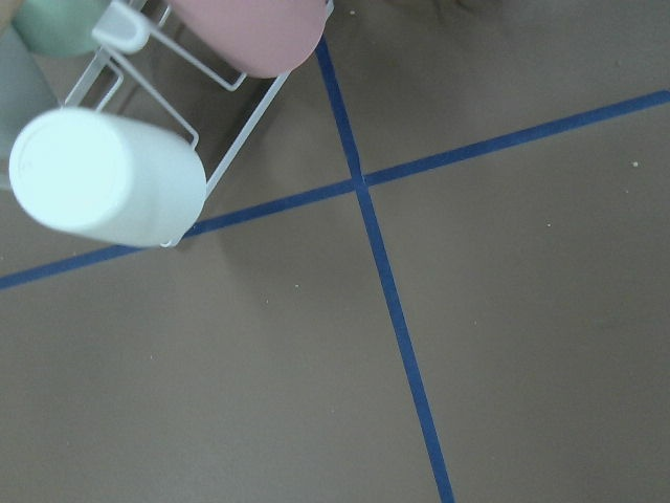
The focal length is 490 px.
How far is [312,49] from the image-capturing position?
0.305 metres

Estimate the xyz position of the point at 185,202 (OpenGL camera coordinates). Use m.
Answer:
(-0.081, 0.028, -0.265)

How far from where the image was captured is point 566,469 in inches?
14.01

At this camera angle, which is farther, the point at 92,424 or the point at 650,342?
the point at 92,424

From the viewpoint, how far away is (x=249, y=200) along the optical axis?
369 mm

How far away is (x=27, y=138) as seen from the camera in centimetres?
21.3

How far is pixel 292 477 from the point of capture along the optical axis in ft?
1.207

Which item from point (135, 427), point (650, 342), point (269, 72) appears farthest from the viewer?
point (135, 427)

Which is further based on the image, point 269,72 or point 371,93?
point 371,93

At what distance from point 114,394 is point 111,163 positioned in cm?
23.1

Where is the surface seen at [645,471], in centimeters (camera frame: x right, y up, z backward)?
(22.6, -15.8, -35.3)

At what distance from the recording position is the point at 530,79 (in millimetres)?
356

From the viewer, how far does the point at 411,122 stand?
14.23 inches

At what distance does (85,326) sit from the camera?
14.84 inches

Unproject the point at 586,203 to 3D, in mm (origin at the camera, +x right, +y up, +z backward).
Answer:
(183, 37, -354)

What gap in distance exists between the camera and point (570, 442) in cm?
35.6

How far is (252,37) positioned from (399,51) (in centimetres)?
13.4

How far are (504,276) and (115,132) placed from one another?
0.272 m

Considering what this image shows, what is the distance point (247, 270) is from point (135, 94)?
0.527ft

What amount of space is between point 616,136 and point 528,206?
80 mm

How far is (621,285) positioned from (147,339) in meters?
0.355

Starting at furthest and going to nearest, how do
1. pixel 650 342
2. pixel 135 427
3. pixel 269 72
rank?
pixel 135 427, pixel 650 342, pixel 269 72

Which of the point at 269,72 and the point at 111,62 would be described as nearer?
the point at 269,72
